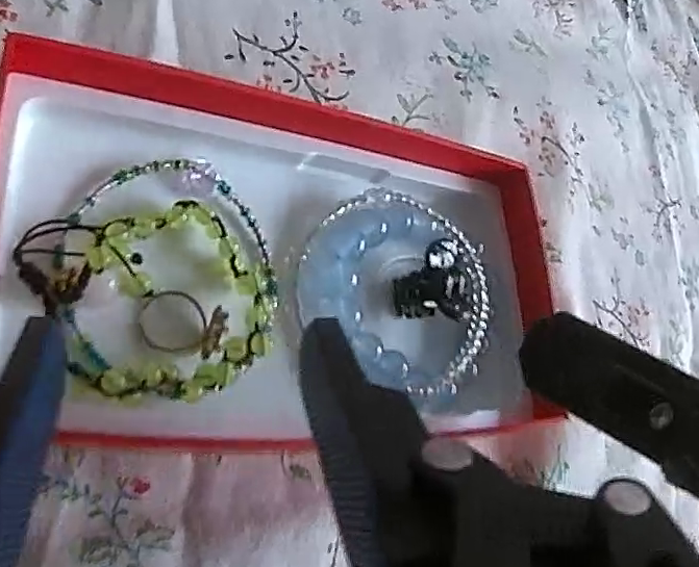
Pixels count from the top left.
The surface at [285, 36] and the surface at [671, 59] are 35.3 centimetres apart.
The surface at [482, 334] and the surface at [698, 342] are 25.3 centimetres apart.
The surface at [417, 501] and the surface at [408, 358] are 10.9 centimetres apart.
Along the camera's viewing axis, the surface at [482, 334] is 19.6 centimetres out.
